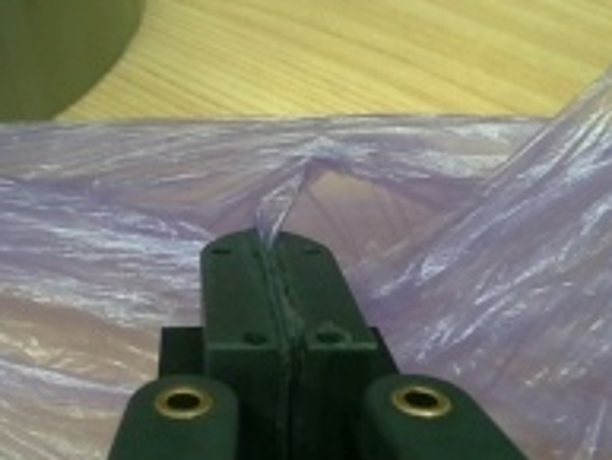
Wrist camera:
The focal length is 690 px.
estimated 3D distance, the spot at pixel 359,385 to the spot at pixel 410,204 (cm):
10.3
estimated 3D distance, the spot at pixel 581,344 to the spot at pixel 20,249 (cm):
12.9
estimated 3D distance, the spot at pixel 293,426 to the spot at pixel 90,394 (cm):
7.8
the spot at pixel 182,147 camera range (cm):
18.6
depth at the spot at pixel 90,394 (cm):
14.4
